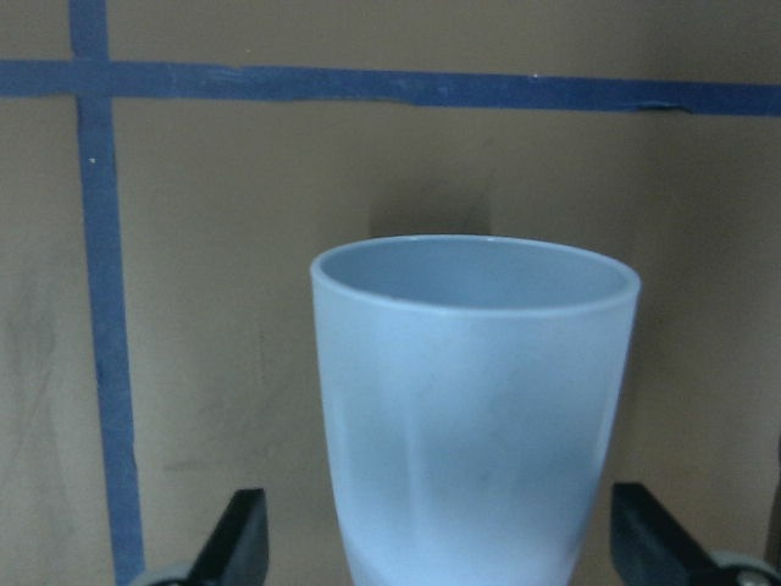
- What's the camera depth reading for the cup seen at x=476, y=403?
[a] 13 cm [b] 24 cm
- a
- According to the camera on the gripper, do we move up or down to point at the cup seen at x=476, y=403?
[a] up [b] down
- a
